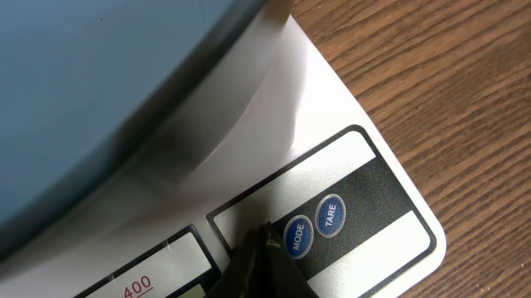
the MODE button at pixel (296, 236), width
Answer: 1.0 cm
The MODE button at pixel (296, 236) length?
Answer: 1.6 cm
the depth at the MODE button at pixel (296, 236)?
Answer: 9.9 cm
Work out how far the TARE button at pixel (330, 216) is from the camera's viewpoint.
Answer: 10.0 cm
